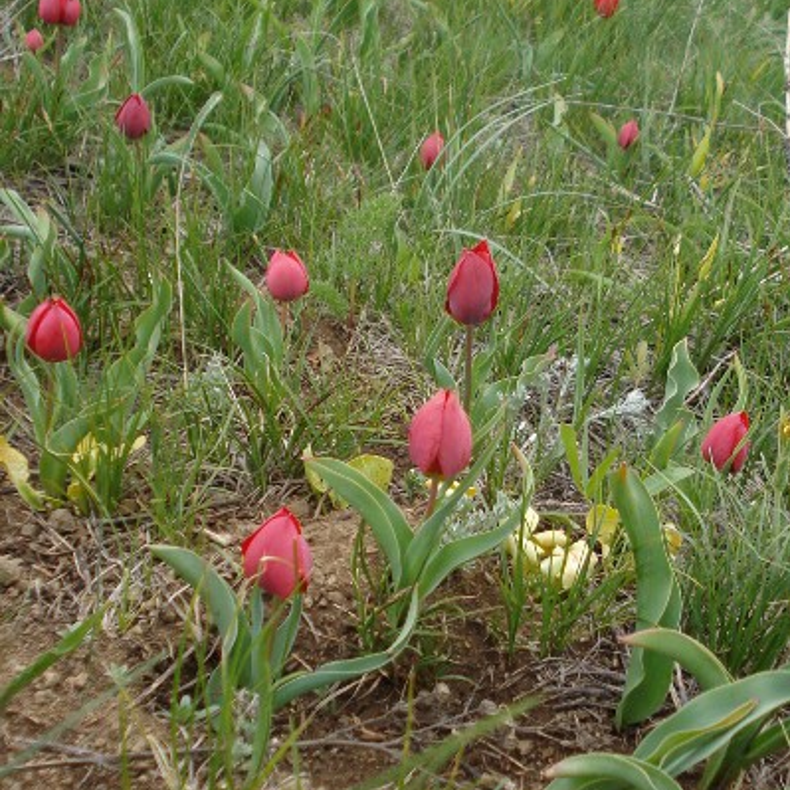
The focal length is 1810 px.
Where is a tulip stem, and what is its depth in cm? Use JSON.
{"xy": [468, 367], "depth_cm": 101.8}
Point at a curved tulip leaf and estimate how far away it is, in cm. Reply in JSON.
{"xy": [648, 598], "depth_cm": 89.7}
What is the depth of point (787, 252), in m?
1.395
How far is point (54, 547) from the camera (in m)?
1.007
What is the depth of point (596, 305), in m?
1.295
